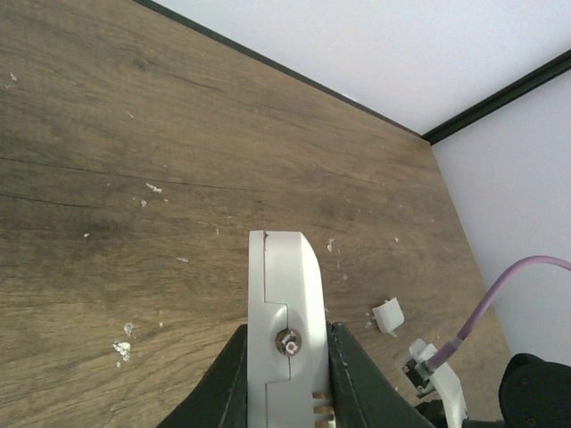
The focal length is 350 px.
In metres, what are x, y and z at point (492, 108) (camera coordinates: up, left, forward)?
(0.258, -0.483, 0.820)

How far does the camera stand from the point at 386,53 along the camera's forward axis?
24.31 inches

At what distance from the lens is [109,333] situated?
249mm

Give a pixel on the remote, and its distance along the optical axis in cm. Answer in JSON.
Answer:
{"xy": [287, 304], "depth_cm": 7.3}

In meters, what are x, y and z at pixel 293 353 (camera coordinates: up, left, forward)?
(-0.027, -0.001, 0.069)

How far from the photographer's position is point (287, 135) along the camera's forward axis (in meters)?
0.490

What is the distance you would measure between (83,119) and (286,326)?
12.08 inches

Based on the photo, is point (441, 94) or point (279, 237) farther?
point (441, 94)

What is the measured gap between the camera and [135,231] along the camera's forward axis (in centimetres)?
29.1

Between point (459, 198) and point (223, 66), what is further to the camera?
point (459, 198)

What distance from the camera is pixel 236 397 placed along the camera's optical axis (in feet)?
0.212

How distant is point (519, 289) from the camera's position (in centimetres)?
75.8

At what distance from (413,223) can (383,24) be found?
343 mm

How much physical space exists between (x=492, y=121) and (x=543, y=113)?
0.101m

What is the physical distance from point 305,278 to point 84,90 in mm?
325

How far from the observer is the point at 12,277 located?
0.224 meters

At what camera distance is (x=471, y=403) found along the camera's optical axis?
540 mm

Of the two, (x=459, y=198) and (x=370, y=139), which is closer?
(x=370, y=139)
